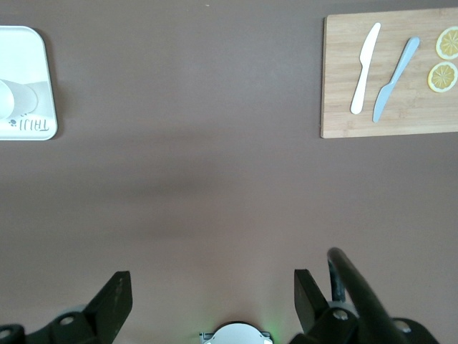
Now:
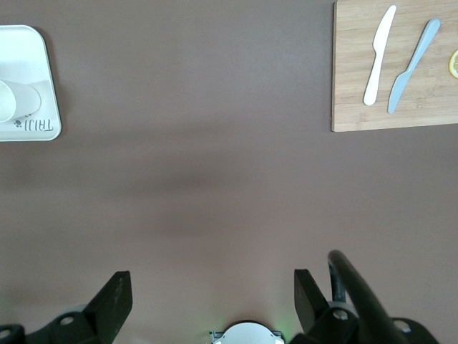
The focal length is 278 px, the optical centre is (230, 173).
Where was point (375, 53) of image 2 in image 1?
[361, 65]
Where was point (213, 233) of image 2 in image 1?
[205, 234]
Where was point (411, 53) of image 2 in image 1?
[394, 67]
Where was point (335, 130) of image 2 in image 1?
[324, 136]
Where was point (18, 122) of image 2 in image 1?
[13, 122]
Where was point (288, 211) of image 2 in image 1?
[279, 214]
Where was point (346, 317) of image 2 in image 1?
on the gripper
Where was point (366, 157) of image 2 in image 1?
[352, 162]
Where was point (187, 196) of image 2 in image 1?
[181, 197]
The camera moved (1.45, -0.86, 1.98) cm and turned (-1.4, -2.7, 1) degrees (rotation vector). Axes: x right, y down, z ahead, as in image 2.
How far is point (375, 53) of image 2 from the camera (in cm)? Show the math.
Same point in image 1: (361, 65)
Lens distortion: small
With the camera's turn undone = (361, 65) rotated by (1.4, 2.7, -1) degrees = (377, 52)
Shift in x = 377 − 375 = 2 px, too small to triangulate
Depth by eye ≈ 52.1 cm
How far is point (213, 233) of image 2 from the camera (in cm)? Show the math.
Same point in image 1: (205, 234)
Lens distortion: small
With the camera's turn undone = (205, 234) rotated by (1.4, 2.7, -1) degrees = (219, 227)
Shift in x = 219 − 213 = 6 px, too small to triangulate
Depth by eye ≈ 64.5 cm
